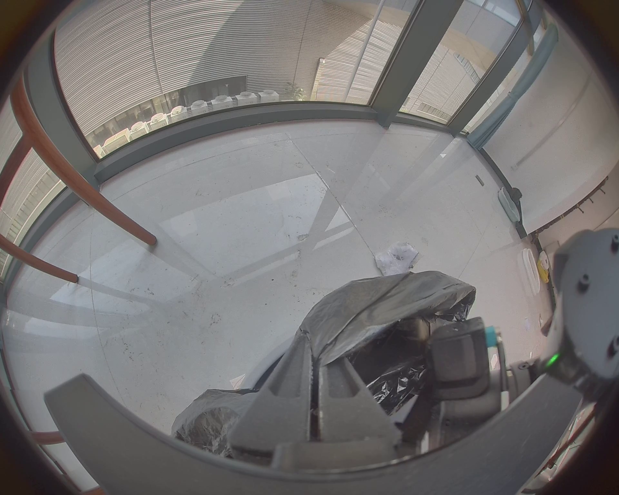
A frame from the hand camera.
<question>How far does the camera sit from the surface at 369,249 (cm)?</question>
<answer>46.9 centimetres</answer>
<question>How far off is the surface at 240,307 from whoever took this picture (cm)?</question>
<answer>33.9 centimetres</answer>
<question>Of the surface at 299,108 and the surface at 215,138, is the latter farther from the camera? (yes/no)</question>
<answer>no</answer>
